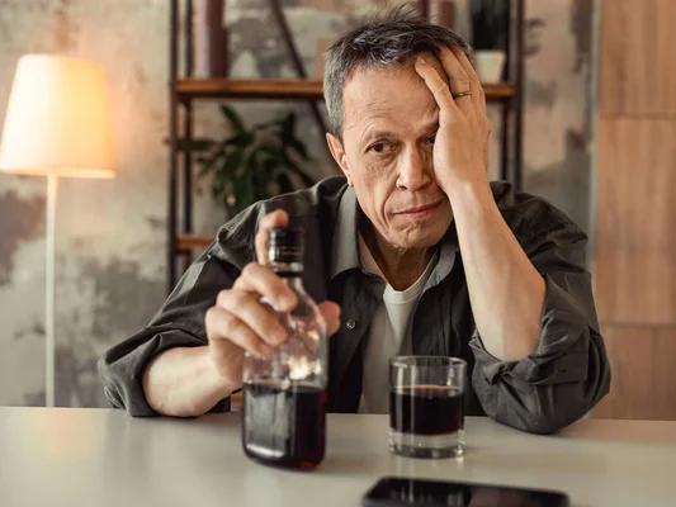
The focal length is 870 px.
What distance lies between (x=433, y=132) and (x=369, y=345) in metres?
0.37

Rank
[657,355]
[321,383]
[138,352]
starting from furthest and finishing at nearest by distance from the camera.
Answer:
[657,355] > [138,352] > [321,383]

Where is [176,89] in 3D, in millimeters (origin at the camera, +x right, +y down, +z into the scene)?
(-508, -518, 2753)

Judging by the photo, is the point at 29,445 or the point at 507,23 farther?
the point at 507,23

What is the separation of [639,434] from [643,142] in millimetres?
1800

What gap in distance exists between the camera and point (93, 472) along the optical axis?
3.01 ft

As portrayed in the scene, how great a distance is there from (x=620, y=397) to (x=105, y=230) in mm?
1856

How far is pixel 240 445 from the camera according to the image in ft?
3.44

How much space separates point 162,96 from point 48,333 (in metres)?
0.92

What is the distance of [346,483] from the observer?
88cm

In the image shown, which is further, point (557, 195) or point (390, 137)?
point (557, 195)

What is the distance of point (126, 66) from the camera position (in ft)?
10.2

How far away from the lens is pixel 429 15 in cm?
274

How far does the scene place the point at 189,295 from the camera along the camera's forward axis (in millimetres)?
1430

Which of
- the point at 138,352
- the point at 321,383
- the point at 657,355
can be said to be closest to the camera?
the point at 321,383

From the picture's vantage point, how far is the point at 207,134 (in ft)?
10.1

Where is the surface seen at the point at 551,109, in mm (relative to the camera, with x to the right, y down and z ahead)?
(751, -507, 3071)

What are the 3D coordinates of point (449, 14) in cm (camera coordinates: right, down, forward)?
(35, -75, 272)

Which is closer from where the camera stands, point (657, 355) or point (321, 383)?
point (321, 383)

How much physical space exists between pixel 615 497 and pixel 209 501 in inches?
15.6

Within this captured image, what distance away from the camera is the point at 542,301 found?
1255 millimetres

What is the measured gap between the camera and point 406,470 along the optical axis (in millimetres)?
930

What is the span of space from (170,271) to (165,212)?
397 millimetres
